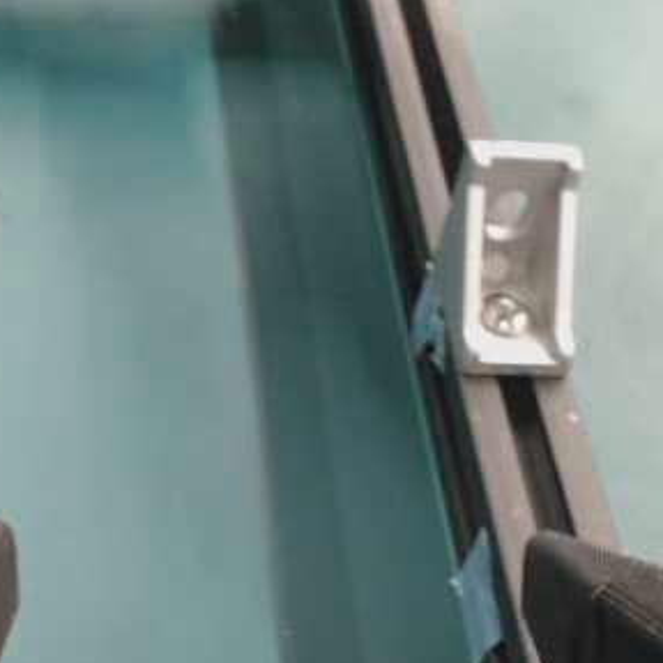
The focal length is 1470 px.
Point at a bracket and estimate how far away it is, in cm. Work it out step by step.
Position in the image: (519, 263)
Edges: (497, 374), (506, 142)
Size in pixels = sqrt((506 - 497)**2 + (374 - 142)**2) = 232 px
True size ~ 3.8 cm
Depth = focal length * true size / size in pixels = 1470 * 3.8 / 232 = 24.1 cm
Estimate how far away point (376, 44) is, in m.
0.317
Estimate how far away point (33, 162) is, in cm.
32.7
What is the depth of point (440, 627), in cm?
25.5
